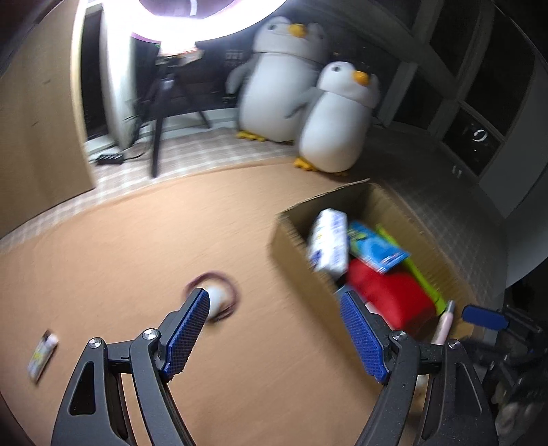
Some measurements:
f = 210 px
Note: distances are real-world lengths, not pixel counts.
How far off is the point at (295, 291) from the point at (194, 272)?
Roughly 120 mm.
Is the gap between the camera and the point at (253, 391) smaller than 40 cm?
Yes.
